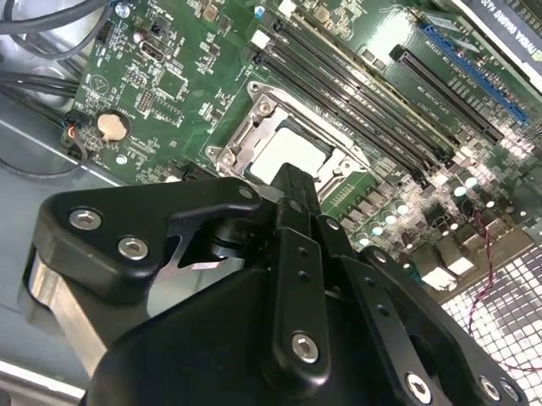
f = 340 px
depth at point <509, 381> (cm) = 8.2
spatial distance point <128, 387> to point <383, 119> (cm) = 21.3
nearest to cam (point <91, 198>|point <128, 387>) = point <128, 387>
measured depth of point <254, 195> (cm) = 11.4
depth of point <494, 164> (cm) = 23.6
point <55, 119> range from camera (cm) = 25.5
